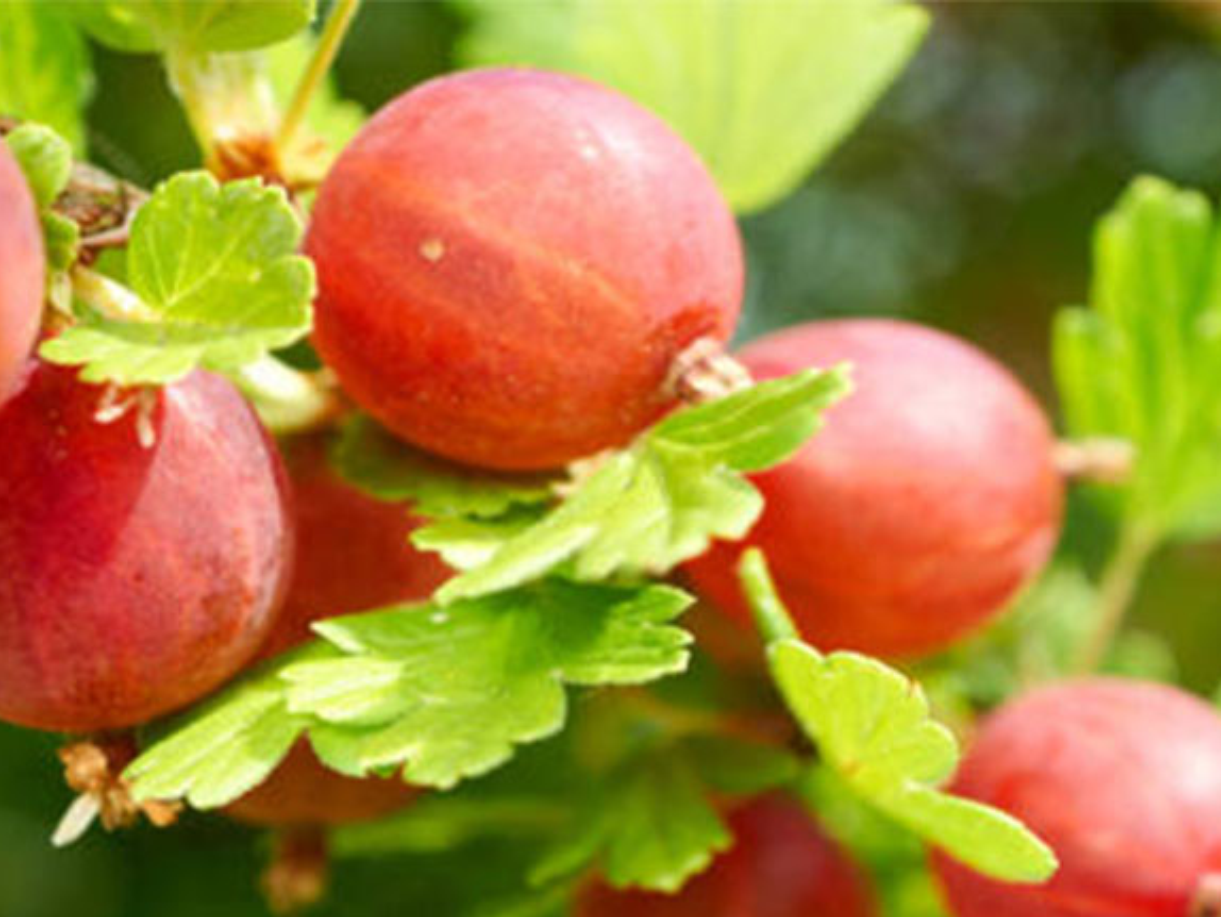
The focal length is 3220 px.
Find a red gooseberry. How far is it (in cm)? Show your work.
Location: (315, 598)
Opposite edges: (294, 909), (320, 437)
Apparent span = √((320 - 294)² + (909 - 437)²) = 473 px
Physical span ≈ 2.1 cm
Distance from the camera = focal length × physical span / apparent span = 3220 × 2.1 / 473 = 14.3 cm
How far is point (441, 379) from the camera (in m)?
0.132
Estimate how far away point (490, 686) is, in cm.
13.4
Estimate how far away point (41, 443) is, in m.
0.127
